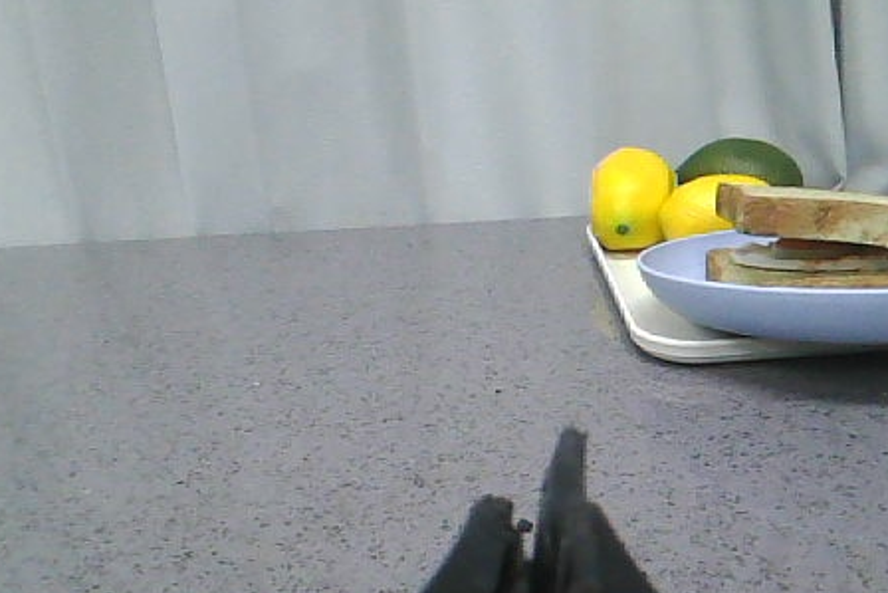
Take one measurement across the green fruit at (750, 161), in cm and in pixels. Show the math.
True size ≈ 7.3 cm
Opposite edges: (687, 160), (796, 162)
Apparent size = √((796 - 687)² + (162 - 160)²) = 109 px
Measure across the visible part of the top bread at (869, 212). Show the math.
True size ≈ 2.3 cm
Opposite edges: (866, 242), (871, 194)
Apparent size = √((871 - 866)² + (242 - 194)²) = 48 px
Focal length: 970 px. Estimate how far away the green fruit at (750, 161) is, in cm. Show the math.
Distance from the camera = focal length · true size / apparent size = 970 · 7.3 / 109 = 65.0 cm
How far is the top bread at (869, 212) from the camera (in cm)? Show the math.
Distance from the camera = focal length · true size / apparent size = 970 · 2.3 / 48 = 46.5 cm
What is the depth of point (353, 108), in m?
0.747
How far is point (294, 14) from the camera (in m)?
0.716
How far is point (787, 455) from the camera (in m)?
0.392
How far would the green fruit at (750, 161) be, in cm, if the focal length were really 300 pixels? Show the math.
Distance from the camera = focal length · true size / apparent size = 300 · 7.3 / 109 = 20.1 cm
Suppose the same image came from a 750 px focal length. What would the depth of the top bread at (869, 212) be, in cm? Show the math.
Distance from the camera = focal length · true size / apparent size = 750 · 2.3 / 48 = 35.9 cm
